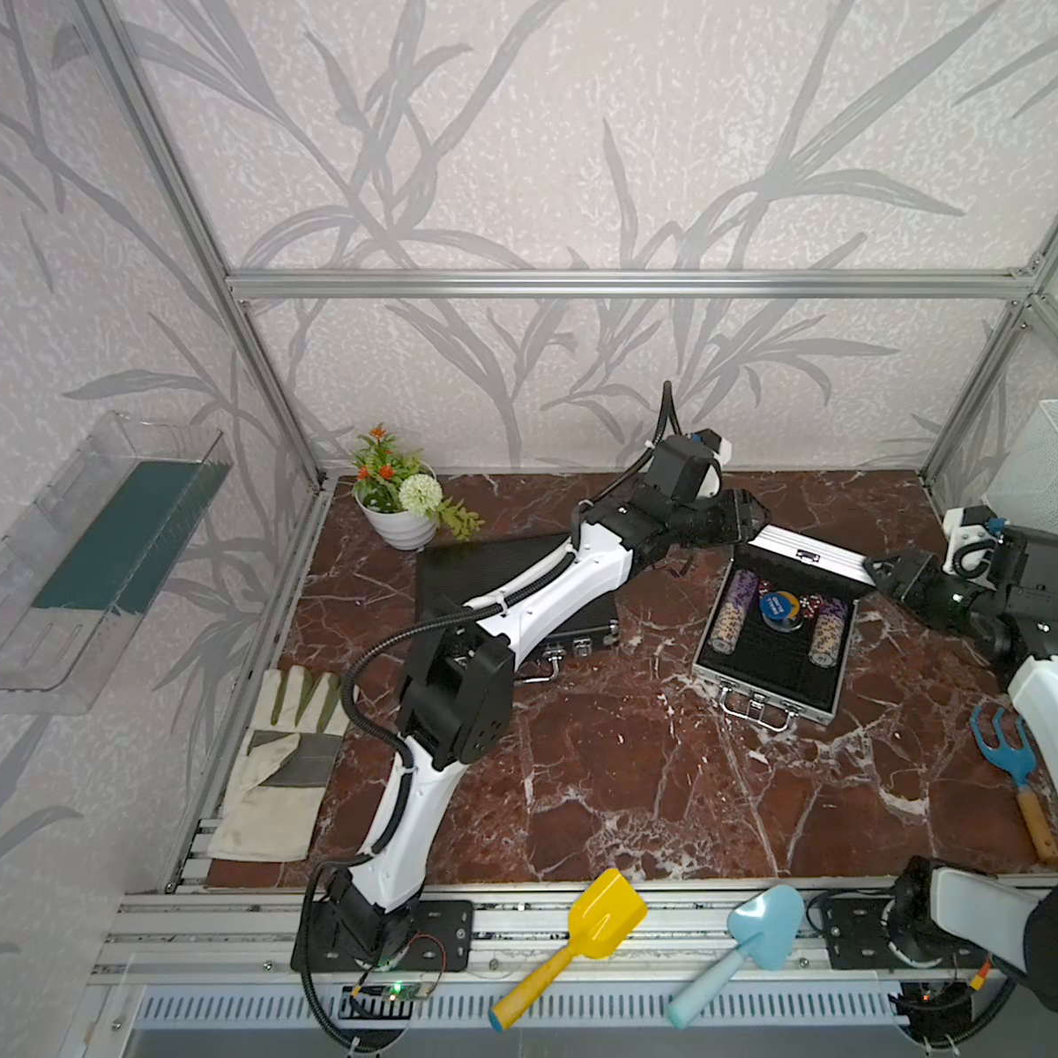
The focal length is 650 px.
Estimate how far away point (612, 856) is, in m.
0.810
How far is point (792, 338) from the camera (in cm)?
106.3
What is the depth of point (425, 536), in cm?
109.3
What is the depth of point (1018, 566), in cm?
62.4
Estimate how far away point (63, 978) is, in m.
0.696
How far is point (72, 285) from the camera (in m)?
0.708
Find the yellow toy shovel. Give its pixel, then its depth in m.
(602, 919), 0.762 m
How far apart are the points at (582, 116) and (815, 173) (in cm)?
31.7
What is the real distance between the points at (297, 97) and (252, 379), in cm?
43.8
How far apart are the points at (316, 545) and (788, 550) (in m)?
0.794
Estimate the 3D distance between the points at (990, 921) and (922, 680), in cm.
45.8
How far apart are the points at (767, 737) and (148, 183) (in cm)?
108.8
